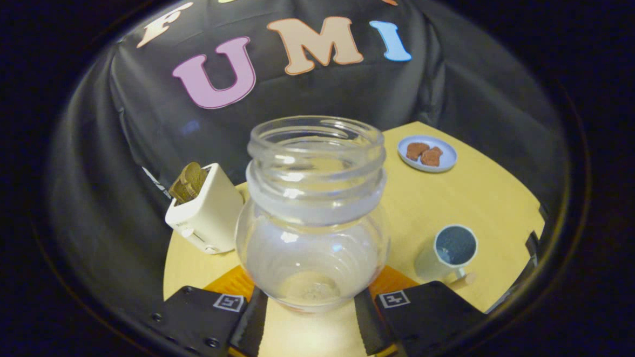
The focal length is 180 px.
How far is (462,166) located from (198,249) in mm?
809

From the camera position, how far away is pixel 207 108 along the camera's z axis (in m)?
0.50

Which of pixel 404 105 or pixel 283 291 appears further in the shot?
pixel 404 105

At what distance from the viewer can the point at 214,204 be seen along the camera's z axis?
0.30m

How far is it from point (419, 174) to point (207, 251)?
579 mm

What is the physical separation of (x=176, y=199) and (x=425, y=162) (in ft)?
2.10

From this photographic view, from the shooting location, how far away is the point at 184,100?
44.5 cm

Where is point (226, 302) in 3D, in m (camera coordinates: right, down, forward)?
(-0.044, 0.069, 0.056)

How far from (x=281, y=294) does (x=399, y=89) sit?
0.90 meters

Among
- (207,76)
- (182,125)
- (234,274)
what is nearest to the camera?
(234,274)

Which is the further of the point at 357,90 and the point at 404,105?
the point at 404,105

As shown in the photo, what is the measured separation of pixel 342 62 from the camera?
1.795 feet

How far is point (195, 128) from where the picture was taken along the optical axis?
0.52m

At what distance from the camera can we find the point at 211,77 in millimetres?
438

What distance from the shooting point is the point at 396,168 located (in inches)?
18.61

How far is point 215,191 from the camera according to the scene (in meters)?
0.32

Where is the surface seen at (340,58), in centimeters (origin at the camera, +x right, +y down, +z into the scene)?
(9.4, -53.9, 53.3)

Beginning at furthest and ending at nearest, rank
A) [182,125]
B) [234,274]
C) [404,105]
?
[404,105] → [182,125] → [234,274]

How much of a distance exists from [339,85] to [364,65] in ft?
0.54

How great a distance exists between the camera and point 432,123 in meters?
0.77

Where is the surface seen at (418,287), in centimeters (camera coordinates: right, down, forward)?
(5.6, 6.7, 6.7)

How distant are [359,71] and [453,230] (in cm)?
70.5
